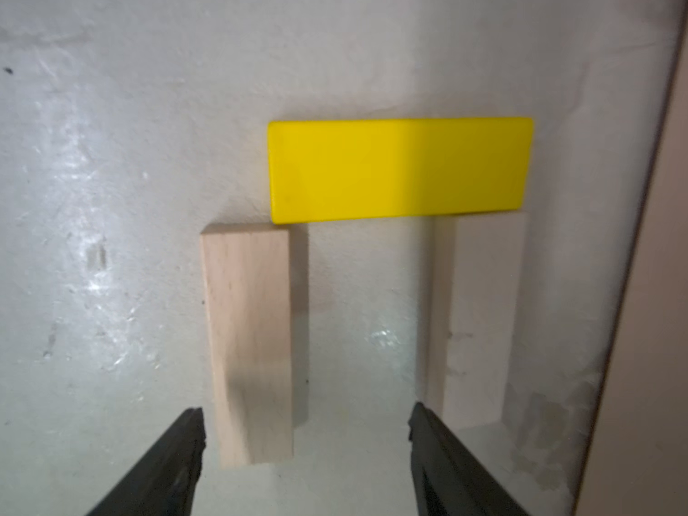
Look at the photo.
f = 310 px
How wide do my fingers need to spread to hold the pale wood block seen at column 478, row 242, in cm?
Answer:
Something like 3.2 cm.
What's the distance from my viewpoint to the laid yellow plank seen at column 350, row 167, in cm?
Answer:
The laid yellow plank seen at column 350, row 167 sits about 10.0 cm away.
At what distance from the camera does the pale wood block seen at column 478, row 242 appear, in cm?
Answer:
The depth is 11.4 cm.
